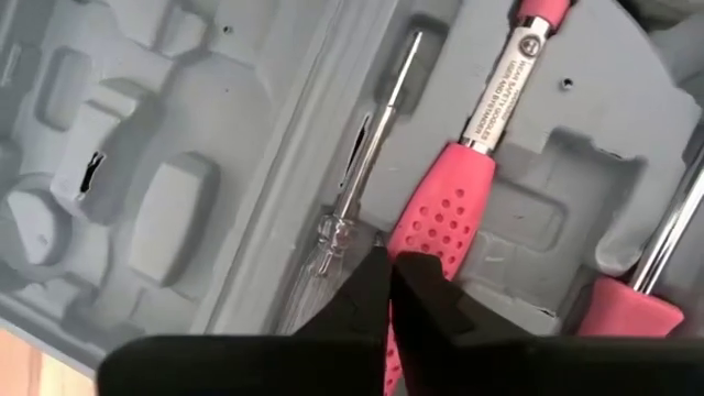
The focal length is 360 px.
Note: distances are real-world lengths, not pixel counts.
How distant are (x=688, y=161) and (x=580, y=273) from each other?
0.038 metres

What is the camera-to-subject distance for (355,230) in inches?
4.14

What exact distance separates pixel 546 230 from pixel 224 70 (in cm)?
10.5

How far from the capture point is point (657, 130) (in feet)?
0.293

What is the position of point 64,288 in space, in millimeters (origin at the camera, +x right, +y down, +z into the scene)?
(-103, 32, 125)

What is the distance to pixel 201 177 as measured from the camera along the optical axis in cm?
10.9

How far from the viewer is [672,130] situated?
0.089 m

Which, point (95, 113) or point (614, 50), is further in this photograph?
point (95, 113)

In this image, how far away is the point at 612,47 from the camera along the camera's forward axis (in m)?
0.089

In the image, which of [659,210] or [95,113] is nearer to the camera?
[659,210]

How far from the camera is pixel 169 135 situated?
0.375ft

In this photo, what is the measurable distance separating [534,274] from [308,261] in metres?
0.064

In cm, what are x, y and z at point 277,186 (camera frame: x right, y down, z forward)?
(-2.2, -0.4, 10.3)

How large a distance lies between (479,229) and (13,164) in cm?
15.8

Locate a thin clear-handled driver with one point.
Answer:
[352,188]

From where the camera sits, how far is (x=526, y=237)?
0.098 meters

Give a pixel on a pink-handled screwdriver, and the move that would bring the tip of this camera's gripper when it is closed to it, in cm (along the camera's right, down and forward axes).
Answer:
(473, 165), offset (2.1, -2.8, -1.5)

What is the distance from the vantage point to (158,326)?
12.0cm

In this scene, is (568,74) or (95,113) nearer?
(568,74)
